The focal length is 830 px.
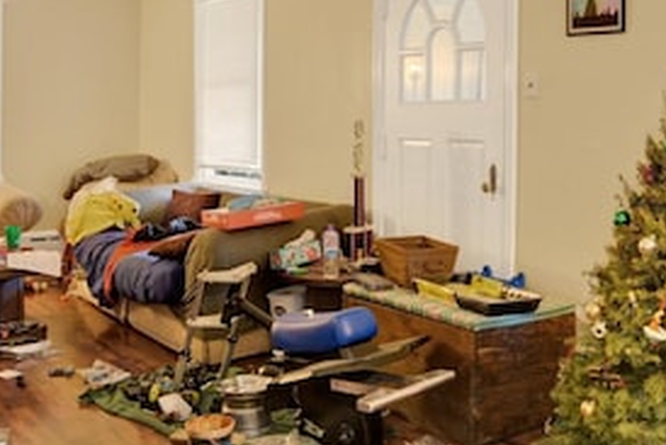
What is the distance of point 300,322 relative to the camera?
3.32m

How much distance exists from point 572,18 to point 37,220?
14.5 ft

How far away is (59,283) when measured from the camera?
6505mm

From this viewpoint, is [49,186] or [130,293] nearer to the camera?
[130,293]

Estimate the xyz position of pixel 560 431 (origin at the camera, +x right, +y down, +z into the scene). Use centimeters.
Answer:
(75, 68, 279)

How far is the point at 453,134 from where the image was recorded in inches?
165

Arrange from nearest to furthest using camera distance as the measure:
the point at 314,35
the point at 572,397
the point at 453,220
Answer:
the point at 572,397
the point at 453,220
the point at 314,35

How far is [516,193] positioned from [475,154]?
1.16 feet

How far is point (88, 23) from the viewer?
7511 millimetres

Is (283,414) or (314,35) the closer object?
(283,414)

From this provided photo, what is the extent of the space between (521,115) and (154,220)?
3.20m

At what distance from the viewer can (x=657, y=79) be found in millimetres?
3148

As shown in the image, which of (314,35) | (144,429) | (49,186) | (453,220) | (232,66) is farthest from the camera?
(49,186)

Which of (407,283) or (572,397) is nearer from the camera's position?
(572,397)

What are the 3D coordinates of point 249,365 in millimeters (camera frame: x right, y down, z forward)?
(-411, 705, 4333)

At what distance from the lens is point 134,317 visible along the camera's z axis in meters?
5.10

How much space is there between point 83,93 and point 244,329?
4.02 m

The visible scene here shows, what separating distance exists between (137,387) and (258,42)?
2776 millimetres

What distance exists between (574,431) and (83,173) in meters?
5.62

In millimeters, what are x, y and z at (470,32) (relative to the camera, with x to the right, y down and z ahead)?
(691, -952, 4050)

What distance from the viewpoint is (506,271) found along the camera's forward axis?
391cm

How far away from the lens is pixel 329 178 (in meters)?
5.16

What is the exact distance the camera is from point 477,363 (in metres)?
3.20
